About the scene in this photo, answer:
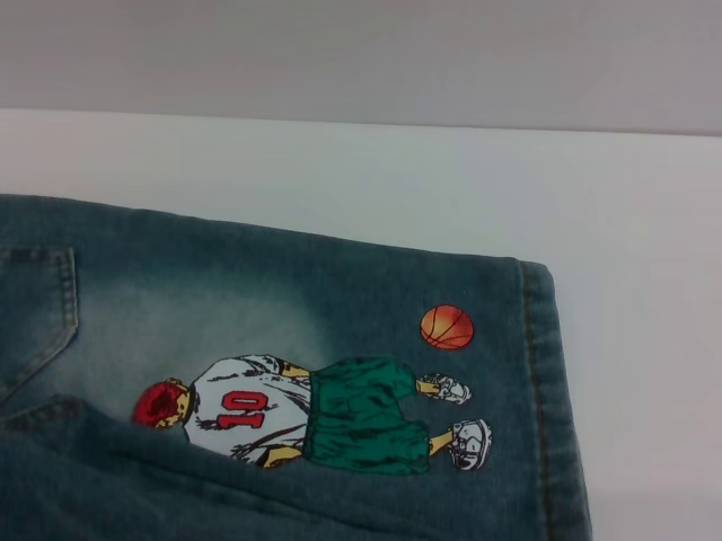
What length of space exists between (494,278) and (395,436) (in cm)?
10.6

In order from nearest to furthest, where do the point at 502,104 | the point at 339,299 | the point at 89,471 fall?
the point at 89,471 < the point at 339,299 < the point at 502,104

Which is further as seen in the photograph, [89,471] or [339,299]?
[339,299]

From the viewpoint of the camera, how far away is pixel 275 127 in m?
0.471

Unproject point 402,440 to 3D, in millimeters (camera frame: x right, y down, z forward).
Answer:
(15, 77, 314)

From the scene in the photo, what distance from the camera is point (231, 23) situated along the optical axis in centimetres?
41.9

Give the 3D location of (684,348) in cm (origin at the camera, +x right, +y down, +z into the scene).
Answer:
(16.0, 3.9, 35.0)

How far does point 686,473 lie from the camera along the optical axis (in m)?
0.306

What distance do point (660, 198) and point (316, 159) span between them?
0.217 meters

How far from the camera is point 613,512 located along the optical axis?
295 mm

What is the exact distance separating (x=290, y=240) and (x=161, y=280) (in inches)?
2.81

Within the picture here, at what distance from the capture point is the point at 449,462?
0.307m

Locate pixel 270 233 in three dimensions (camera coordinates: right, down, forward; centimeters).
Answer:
(-5.5, -2.1, 37.9)

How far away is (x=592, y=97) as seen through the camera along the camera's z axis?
1.462 feet

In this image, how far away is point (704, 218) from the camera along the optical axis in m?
0.414

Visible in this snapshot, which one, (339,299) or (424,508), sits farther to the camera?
(339,299)

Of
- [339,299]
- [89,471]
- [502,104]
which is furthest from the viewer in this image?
[502,104]

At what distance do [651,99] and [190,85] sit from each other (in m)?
0.301

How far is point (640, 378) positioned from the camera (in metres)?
0.339

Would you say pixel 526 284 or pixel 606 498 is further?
pixel 526 284

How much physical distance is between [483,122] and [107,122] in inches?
10.12

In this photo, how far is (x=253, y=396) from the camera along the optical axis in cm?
32.8

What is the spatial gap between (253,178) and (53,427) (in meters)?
0.193
